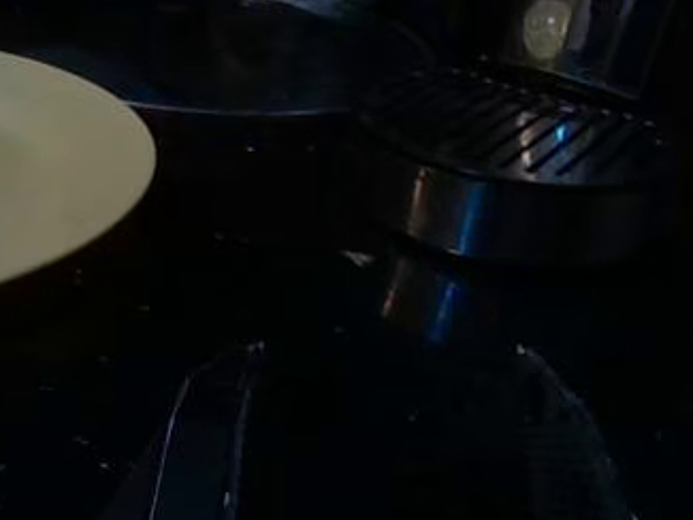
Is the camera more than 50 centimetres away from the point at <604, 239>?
No
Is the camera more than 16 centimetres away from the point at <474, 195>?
Yes
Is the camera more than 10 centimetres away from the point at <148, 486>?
No
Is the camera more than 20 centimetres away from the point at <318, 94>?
Yes
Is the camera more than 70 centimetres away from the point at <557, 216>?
No
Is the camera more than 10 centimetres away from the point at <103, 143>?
Yes
